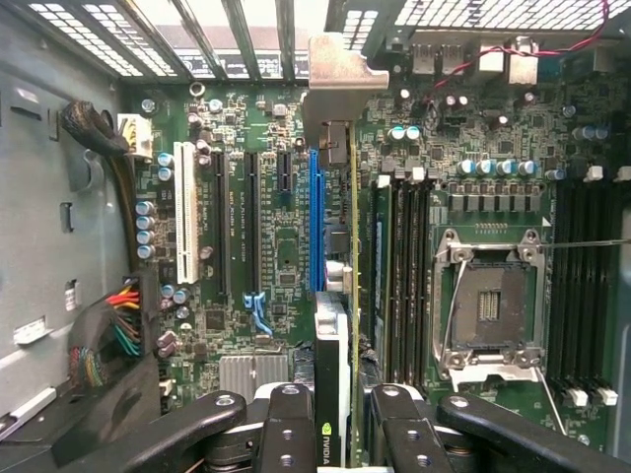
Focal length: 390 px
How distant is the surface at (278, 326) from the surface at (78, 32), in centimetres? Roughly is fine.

19

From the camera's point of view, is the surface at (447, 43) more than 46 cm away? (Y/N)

N

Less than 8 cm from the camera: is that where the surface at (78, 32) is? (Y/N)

N

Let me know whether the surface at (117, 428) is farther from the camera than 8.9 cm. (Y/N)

Y

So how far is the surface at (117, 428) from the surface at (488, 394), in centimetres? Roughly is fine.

23

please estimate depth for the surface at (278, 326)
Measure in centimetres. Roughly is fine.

26

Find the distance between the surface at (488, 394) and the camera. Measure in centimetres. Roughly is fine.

27

